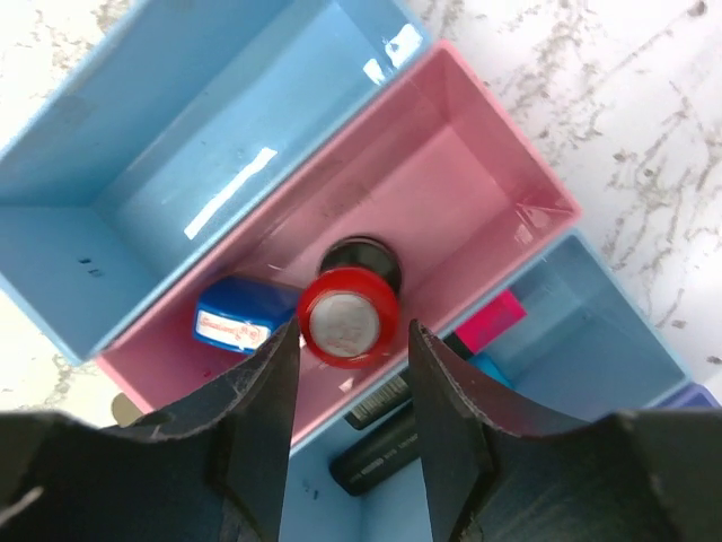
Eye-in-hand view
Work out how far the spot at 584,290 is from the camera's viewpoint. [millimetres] 208 mm
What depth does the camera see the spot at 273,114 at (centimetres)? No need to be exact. 21 cm
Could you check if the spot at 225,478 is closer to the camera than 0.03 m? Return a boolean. False
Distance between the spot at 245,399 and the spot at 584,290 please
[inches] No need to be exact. 7 in
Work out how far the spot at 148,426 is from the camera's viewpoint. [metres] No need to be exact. 0.07 m
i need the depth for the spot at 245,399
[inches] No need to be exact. 3 in
